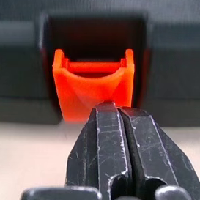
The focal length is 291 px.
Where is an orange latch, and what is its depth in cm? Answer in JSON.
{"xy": [92, 83], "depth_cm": 9.3}
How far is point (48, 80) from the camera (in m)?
0.107
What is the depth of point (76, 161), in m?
0.070
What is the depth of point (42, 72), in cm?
10.3
